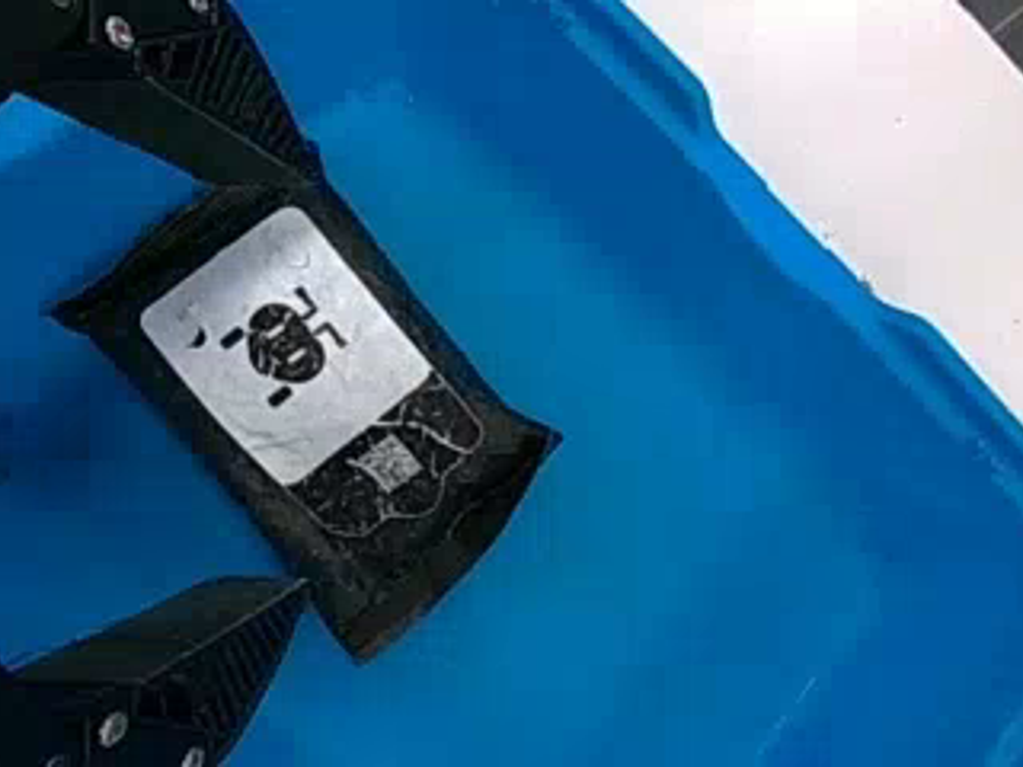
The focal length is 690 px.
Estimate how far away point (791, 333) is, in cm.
21.9
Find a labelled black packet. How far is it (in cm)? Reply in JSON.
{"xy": [260, 321], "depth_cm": 20.2}
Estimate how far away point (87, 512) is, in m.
0.20
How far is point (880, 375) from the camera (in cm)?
20.8
